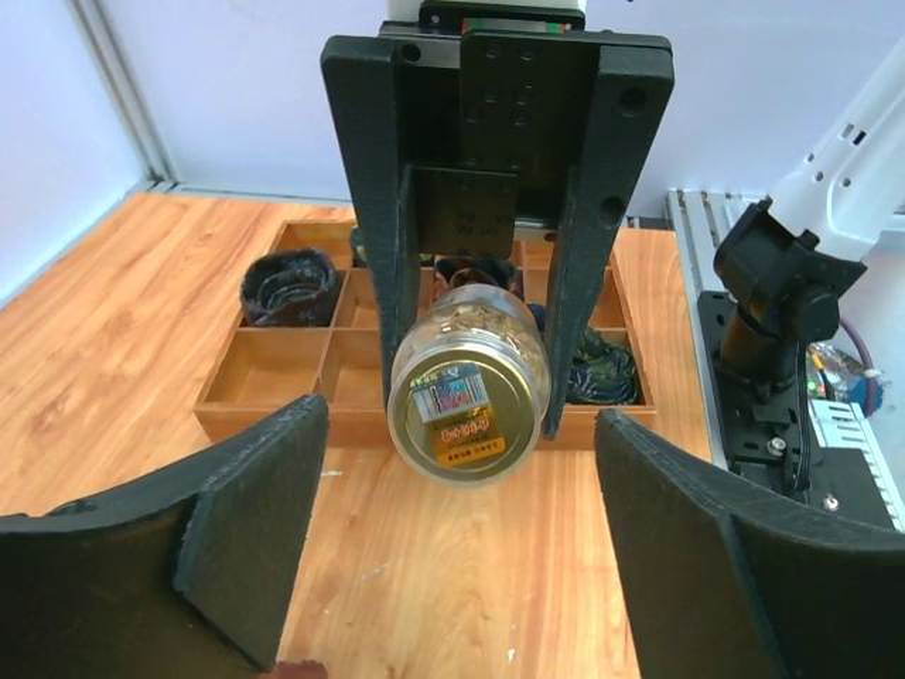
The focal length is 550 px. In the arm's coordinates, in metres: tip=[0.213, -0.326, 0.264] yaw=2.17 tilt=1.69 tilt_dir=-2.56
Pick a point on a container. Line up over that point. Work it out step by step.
Container: at (470, 396)
Where the gripper would land: (458, 413)
Error right in the picture ≈ 0.004 m
Error up in the picture ≈ -0.004 m
Picture right, in the arm's axes = (cos(yaw), sin(yaw)) = (cos(2.17), sin(2.17)) = (-0.564, 0.826)
Picture up, in the arm's axes = (-sin(yaw), cos(yaw)) = (-0.826, -0.564)
Move = error right × picture right + error up × picture up = 0.004 × (-0.564, 0.826) + (-0.004) × (-0.826, -0.564) = (0.001, 0.006) m
Goal = tip + move = (0.213, -0.326) + (0.001, 0.006) = (0.214, -0.320) m
Length of the move = √(0.001² + 0.006²) = 0.006 m
Lined up before moving (within 0.02 m)? 0.006 < 0.02, so yes
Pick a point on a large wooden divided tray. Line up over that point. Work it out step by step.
Large wooden divided tray: at (265, 367)
Where the gripper would land: (458, 413)
Error right in the picture ≈ -0.194 m
Error up in the picture ≈ 0.249 m
Picture right, in the arm's axes = (cos(yaw), sin(yaw)) = (cos(2.17), sin(2.17)) = (-0.564, 0.826)
Picture up, in the arm's axes = (-sin(yaw), cos(yaw)) = (-0.826, -0.564)
Move = error right × picture right + error up × picture up = -0.194 × (-0.564, 0.826) + 0.249 × (-0.826, -0.564) = (-0.096, -0.301) m
Goal = tip + move = (0.213, -0.326) + (-0.096, -0.301) = (0.117, -0.627) m
Length of the move = √((-0.096)² + (-0.301)²) = 0.316 m
Lined up before moving (within 0.02 m)? 0.316 ≥ 0.02, so no
